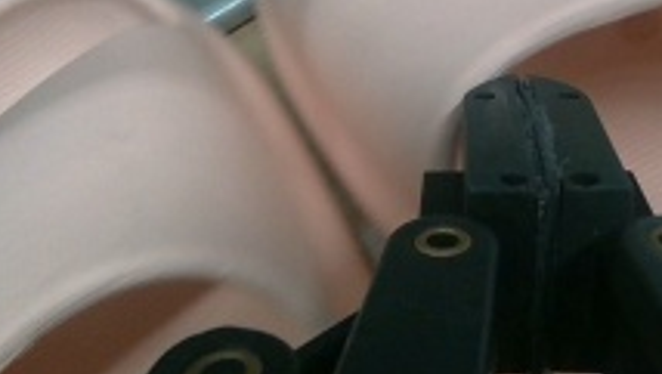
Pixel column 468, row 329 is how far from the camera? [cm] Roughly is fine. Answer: 6 cm
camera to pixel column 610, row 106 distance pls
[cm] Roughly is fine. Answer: 16 cm
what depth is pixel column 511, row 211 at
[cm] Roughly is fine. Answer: 8 cm
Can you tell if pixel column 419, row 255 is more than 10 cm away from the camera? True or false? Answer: False
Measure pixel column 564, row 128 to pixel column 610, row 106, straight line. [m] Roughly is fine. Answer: 0.08 m
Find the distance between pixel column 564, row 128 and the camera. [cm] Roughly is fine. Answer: 9 cm
